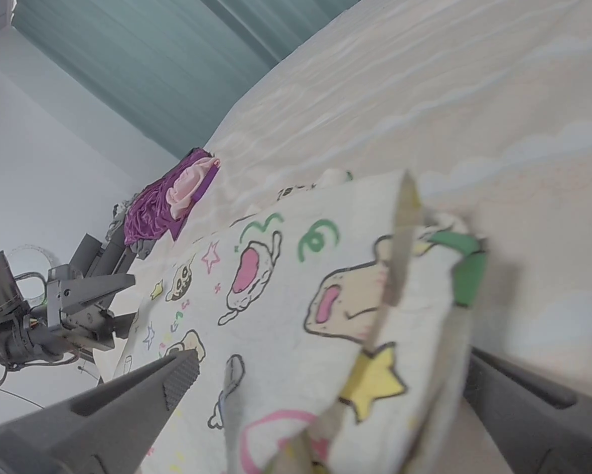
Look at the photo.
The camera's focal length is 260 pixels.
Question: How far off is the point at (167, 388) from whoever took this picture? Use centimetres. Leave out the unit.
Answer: 7.6

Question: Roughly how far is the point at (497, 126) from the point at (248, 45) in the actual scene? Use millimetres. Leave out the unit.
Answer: 1782

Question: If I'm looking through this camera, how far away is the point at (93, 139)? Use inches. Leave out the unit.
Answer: 75.8

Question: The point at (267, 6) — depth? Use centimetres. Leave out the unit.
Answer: 115.7

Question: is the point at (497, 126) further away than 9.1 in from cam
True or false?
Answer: False

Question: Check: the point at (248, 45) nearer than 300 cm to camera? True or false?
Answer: True

